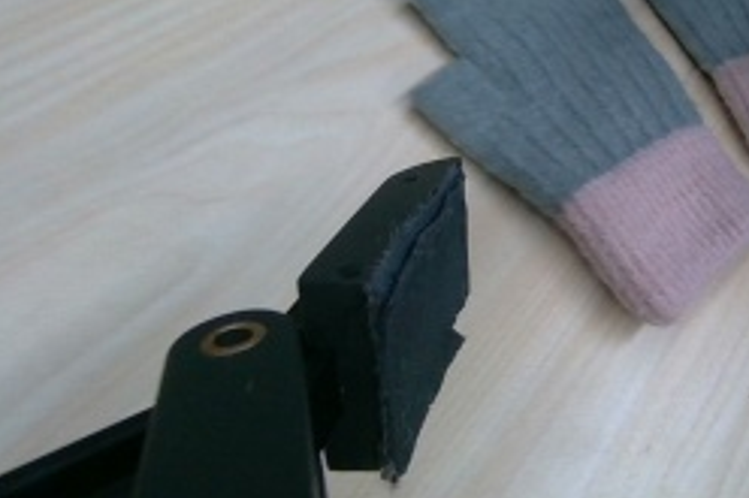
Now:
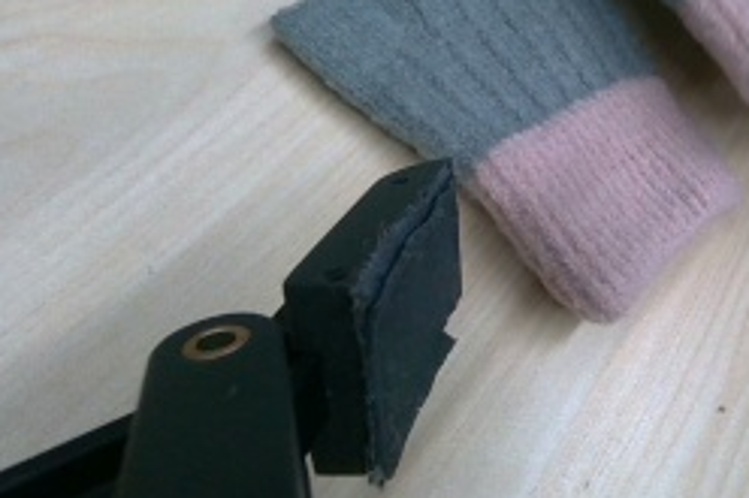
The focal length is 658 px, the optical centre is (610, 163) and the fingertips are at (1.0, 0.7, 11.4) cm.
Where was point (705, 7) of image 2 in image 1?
[725, 84]
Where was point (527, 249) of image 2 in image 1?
[603, 269]
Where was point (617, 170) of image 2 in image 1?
[671, 205]
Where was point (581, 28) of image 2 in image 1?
[641, 88]
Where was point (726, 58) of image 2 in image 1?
[740, 121]
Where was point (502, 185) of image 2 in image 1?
[584, 220]
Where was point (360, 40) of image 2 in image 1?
[475, 107]
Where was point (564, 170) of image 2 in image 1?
[630, 207]
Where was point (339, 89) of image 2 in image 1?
[461, 146]
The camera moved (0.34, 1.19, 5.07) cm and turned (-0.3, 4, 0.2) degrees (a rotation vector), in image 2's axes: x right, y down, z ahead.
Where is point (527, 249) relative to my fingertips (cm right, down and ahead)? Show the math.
In image 1: (603, 269)
Lens distortion: small
Without the rotation = (603, 269) rotated by (0.3, -4, -0.2) degrees = (557, 266)
Disparity in x = 557 - 527 = 30 px
Pixels from centre = 557 - 610 = -53 px
Depth = (focal length * move right - pixels from centre * move ahead) / disparity = (658 * 0.34 - (-53) * 5.07) / 30 = (223.72 - (-268.71)) / 30 = 492.43 / 30 = 16.4 cm
Right of the camera = (x - centre x) * depth / focal length = (527 - 610) * 16.4 / 658 = -2.1 cm
Down from the camera = (y - centre y) * depth / focal length = (249 - 163) * 16.4 / 658 = 2.1 cm
Offset = (right, down, depth) - fingertips = (-2.1, 2.1, 16.4) - (1.0, 0.7, 11.4) = (-3.1, 1.4, 5.0) cm
Between the fingers? no
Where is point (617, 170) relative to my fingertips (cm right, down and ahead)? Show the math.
In image 1: (671, 205)
Lens distortion: small
Without the rotation = (671, 205) rotated by (0.3, -4, -0.2) degrees = (625, 201)
Disparity in y = 201 - 170 = 31 px
Pixels from centre = 201 - 163 = 38 px
Depth = (focal length * move down - pixels from centre * move ahead) / disparity = (658 * 1.19 - 38 * 5.07) / 31 = (783.02 - 192.66) / 31 = 590.36 / 31 = 19.0 cm
Right of the camera = (x - centre x) * depth / focal length = (617 - 610) * 19.0 / 658 = 0.2 cm
Down from the camera = (y - centre y) * depth / focal length = (170 - 163) * 19.0 / 658 = 0.2 cm
Offset = (right, down, depth) - fingertips = (0.2, 0.2, 19.0) - (1.0, 0.7, 11.4) = (-0.8, -0.5, 7.6) cm
Between the fingers? no
